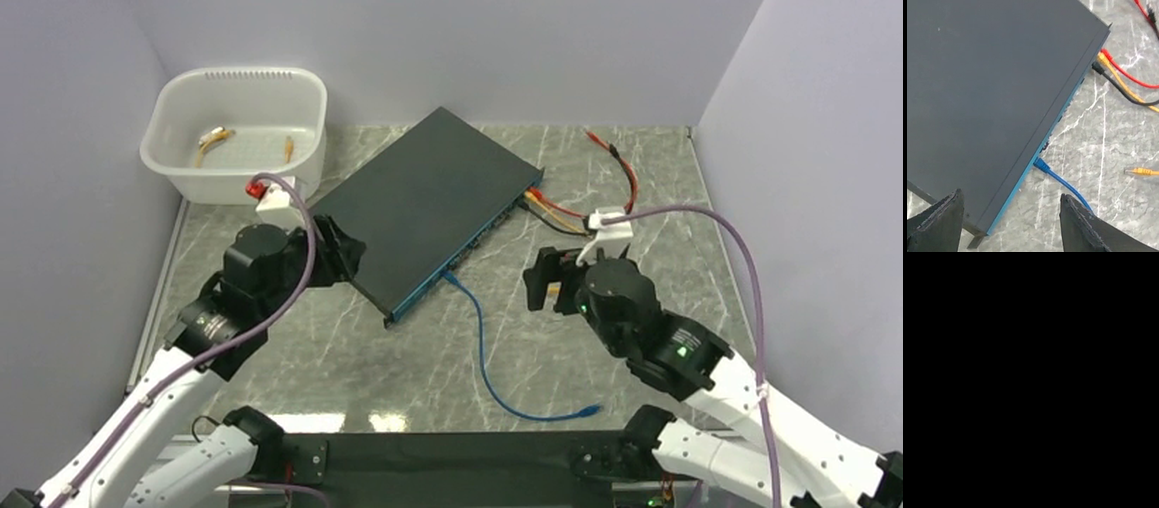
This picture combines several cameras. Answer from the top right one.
* **the plug seen at x=1040, y=165 offset left or right:** 2.9 cm right
* **fingertips to the plug seen at x=1040, y=165 along approach axis:** 18.9 cm
